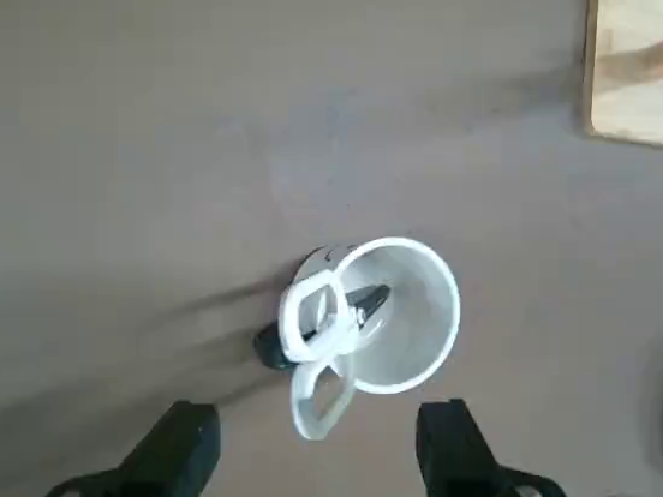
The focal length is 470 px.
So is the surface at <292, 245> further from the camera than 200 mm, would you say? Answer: yes
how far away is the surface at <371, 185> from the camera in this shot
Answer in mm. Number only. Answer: 365
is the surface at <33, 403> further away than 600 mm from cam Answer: no
